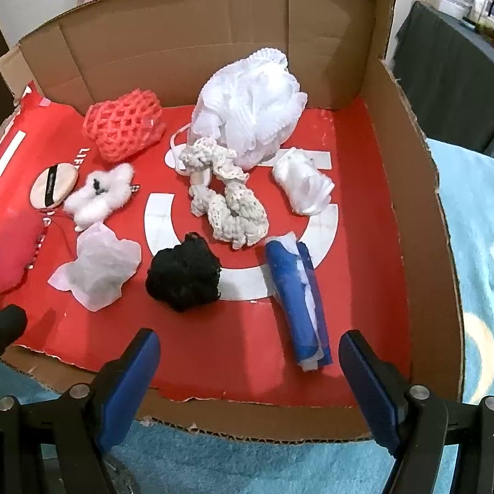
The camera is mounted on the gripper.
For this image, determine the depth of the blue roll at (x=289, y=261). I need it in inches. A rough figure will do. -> Approximately 6 in.
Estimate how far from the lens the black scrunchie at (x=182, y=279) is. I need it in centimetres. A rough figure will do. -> Approximately 14 cm.
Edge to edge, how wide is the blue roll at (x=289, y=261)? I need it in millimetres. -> Approximately 22 mm.
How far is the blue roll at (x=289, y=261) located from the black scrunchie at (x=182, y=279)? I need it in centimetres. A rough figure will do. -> Approximately 6 cm.
